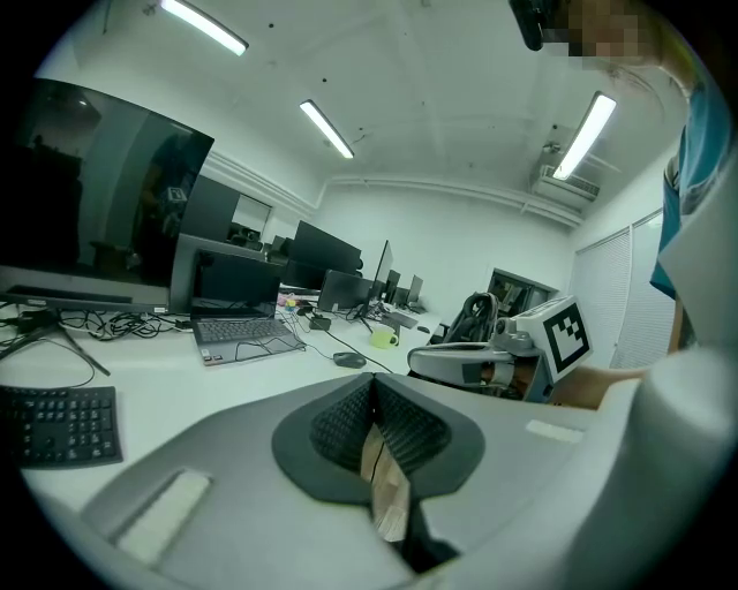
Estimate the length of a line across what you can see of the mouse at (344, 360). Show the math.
Physical size ≈ 10.5 cm
Opposite edges: (333, 360), (366, 360)
Size in pixels = 366 - 333 = 33 px
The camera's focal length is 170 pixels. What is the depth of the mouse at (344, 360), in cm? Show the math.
Depth = focal length × physical size / size in pixels = 170 × 10.5 / 33 = 54.1 cm
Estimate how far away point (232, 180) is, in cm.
217.2
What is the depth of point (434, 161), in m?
2.493
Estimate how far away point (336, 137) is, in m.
2.008
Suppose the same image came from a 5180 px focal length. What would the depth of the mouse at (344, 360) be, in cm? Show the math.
Depth = focal length × physical size / size in pixels = 5180 × 10.5 / 33 = 1648.2 cm
